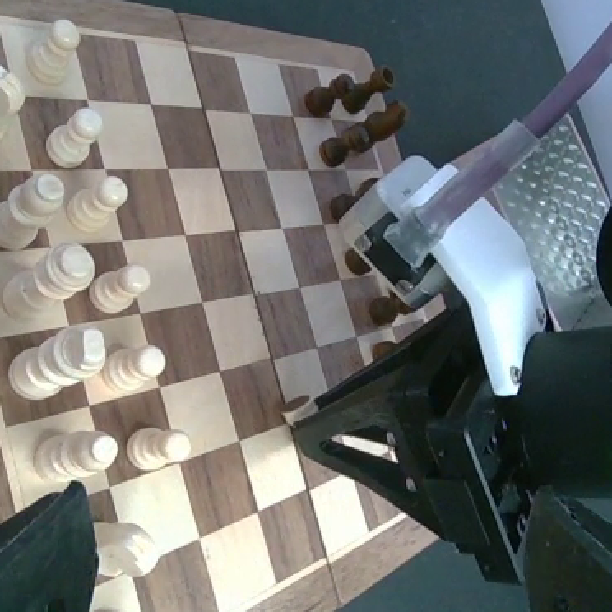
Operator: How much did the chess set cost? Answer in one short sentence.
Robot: The photo doesn't show what the chess set cost, so I can't tell.
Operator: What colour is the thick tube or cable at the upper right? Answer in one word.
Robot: Purple
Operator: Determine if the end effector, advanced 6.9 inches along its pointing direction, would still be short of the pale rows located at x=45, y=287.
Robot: No.
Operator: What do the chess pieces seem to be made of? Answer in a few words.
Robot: They look like wood.
